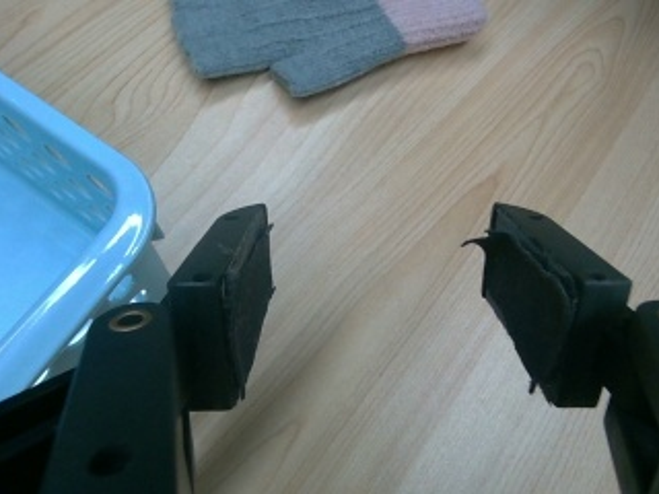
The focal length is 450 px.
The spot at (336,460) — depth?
16.1 cm

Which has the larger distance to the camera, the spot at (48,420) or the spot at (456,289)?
the spot at (456,289)

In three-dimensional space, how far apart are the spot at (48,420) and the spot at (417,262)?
15.0 cm

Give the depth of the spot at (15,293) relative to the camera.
17.5 cm

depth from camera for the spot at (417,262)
19.3 cm

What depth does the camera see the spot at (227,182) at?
20.1 cm

